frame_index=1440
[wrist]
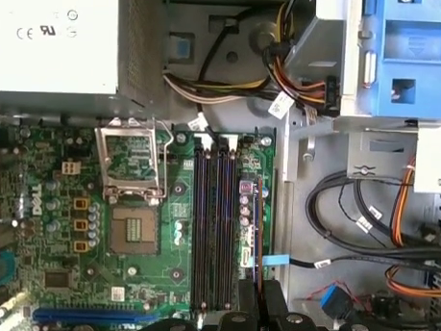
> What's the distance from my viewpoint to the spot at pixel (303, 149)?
Roughly 33.4 cm.
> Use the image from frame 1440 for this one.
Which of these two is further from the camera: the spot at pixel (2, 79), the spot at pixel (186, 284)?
The spot at pixel (186, 284) is farther.
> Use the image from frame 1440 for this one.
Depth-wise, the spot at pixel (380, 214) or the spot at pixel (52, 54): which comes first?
The spot at pixel (52, 54) is closest.
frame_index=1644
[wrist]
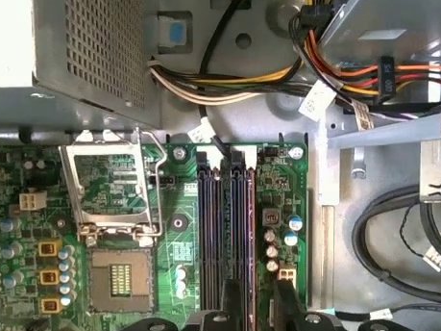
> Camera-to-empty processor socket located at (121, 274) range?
I'd estimate 23.9 cm.
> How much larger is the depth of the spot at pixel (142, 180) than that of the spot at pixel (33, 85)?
Roughly 12.0 cm farther from the camera.
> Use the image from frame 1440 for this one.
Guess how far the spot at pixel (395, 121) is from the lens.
Roughly 17.9 cm.
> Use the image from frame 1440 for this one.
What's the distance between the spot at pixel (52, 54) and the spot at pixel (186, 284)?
That's roughly 21.9 cm.
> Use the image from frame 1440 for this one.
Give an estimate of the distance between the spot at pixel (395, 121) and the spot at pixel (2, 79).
About 18.6 cm.
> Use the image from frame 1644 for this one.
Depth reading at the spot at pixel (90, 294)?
Roughly 23.9 cm.
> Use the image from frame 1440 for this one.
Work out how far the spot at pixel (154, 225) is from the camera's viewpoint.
Depth: 32.4 cm.
